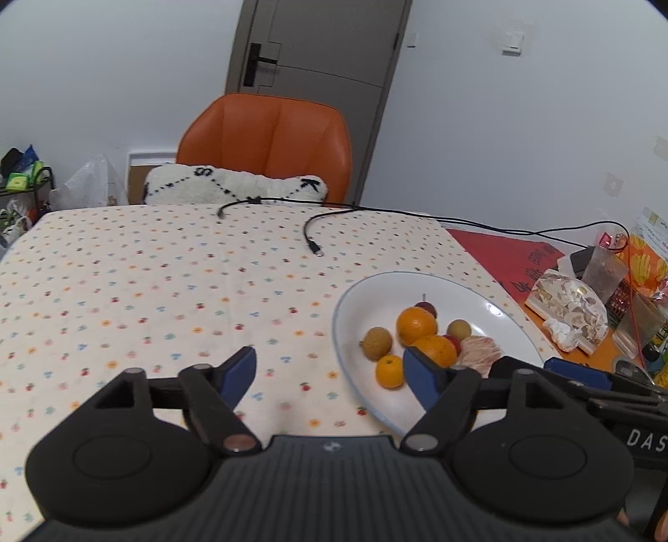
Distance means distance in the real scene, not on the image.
Calculate the distance from point (315, 385) to point (562, 217). -> 87.4 cm
Straight-line distance, point (265, 99) to point (520, 125)? -> 81.1 cm
point (520, 125) or point (315, 385) nearer to camera -> point (315, 385)
Determine whether point (262, 227) or point (562, 217) is closer to the camera. -> point (262, 227)
between point (219, 38) and point (265, 99) which is further from camera -> point (219, 38)
What's the depth of point (94, 108) in this frame? -> 103.8 cm
